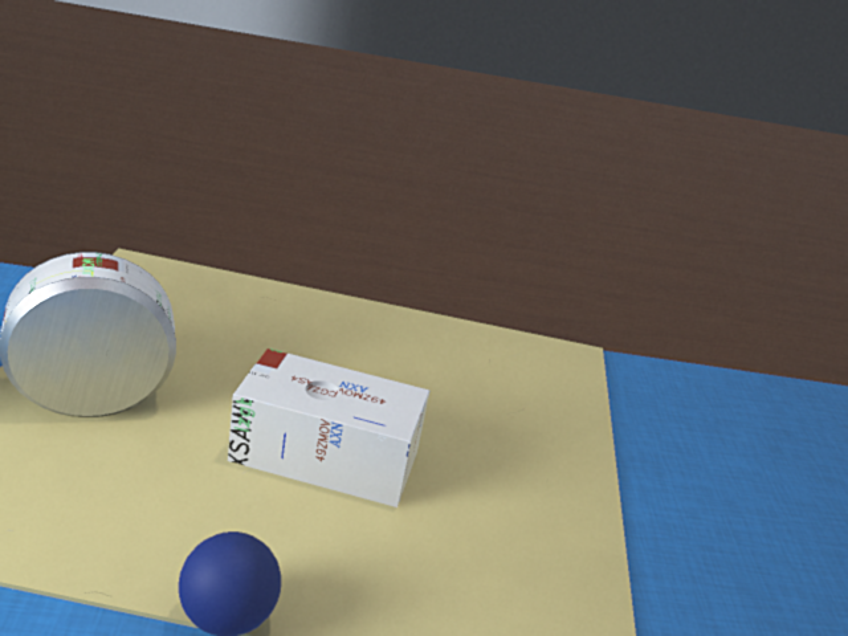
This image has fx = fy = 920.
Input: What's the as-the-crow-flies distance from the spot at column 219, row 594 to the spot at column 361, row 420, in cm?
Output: 12
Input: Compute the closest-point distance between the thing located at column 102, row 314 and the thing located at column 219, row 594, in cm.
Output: 12
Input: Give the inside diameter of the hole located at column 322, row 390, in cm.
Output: 2
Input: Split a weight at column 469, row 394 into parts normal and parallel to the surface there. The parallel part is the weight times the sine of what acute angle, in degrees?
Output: 0
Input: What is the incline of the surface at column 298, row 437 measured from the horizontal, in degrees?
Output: 90
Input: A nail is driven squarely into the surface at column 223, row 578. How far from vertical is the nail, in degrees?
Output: 39
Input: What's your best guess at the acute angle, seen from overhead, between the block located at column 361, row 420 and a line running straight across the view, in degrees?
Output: 12
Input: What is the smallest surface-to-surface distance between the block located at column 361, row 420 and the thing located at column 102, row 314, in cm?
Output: 4
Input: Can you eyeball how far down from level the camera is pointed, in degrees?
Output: 29
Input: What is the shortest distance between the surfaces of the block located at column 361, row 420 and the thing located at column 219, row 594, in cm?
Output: 8
